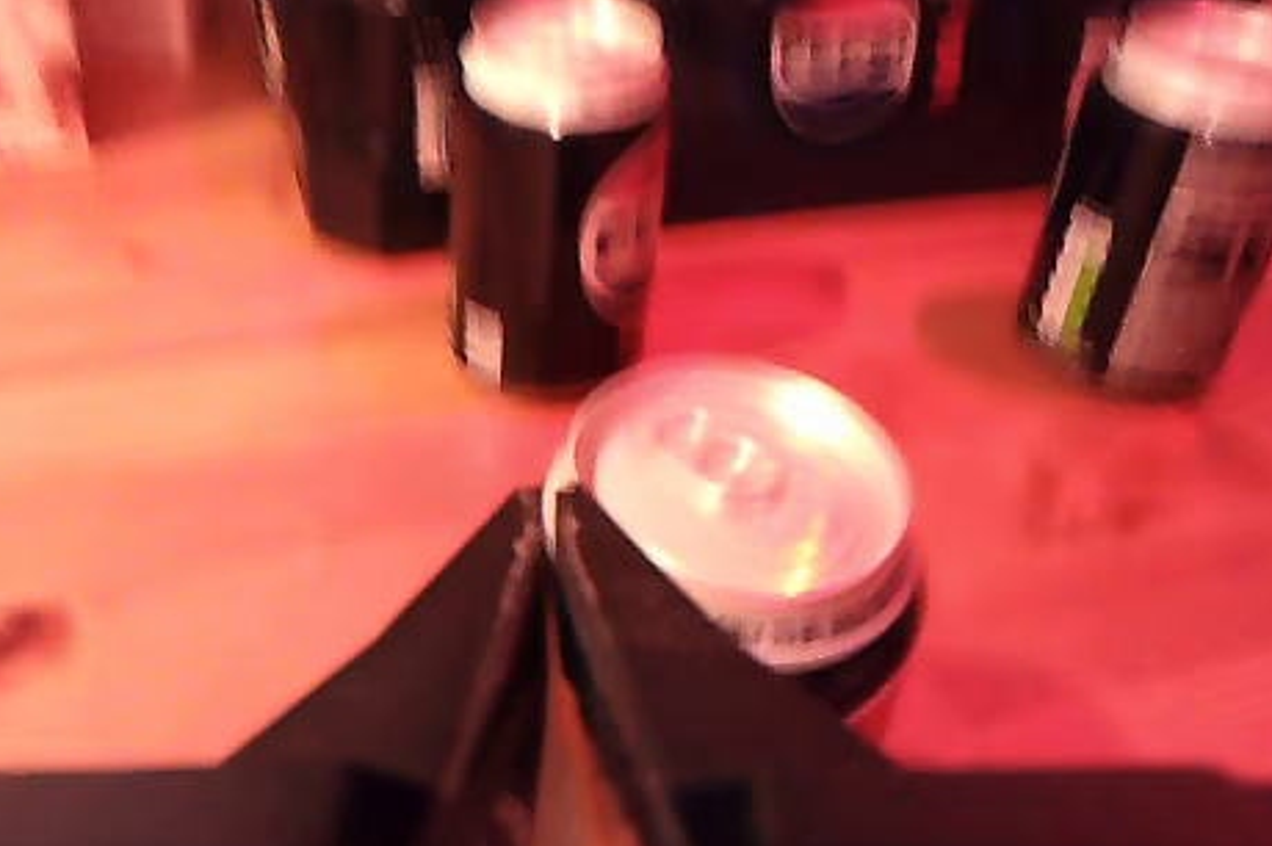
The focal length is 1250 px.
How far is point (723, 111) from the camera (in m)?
0.464
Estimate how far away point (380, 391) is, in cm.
39.3
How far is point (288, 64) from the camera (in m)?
0.495
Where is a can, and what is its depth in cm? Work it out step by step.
Location: (1195, 134)
Endpoints: (1094, 377), (1249, 4)
Span in the image = sqrt((1249 - 1094)^2 + (377 - 4)^2) = 404 px
Physical span: about 12.4 cm
Depth = focal length * physical span / span in the image = 1250 * 12.4 / 404 = 38.4 cm
